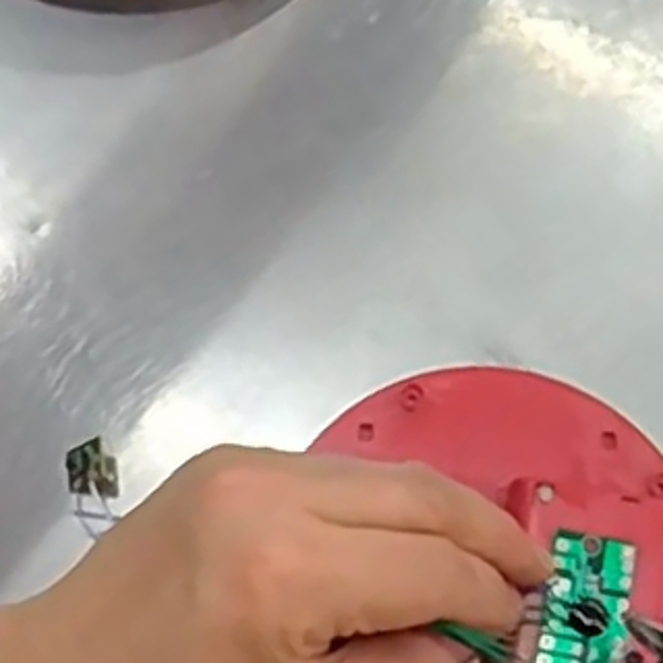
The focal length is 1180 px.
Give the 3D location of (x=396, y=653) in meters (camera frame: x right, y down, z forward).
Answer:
(0.016, 0.075, 0.279)

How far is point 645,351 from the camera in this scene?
35.2 cm

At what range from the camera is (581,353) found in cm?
35.2

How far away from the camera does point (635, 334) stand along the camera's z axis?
0.35 meters

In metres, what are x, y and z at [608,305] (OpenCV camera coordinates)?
(0.085, -0.008, 0.359)

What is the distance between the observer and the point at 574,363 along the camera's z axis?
0.35 meters

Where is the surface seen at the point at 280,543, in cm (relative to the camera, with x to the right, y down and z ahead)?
(-1.0, 4.4, 24.8)

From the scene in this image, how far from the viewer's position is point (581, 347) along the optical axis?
353mm

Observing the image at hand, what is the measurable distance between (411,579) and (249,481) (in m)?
0.04

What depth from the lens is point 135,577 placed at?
0.26 m

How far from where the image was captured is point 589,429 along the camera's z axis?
0.34 meters

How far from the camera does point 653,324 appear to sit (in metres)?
0.35

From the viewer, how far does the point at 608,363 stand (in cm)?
35.0

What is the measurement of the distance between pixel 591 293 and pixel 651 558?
3.43 inches

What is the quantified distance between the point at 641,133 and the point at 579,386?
9.4 centimetres
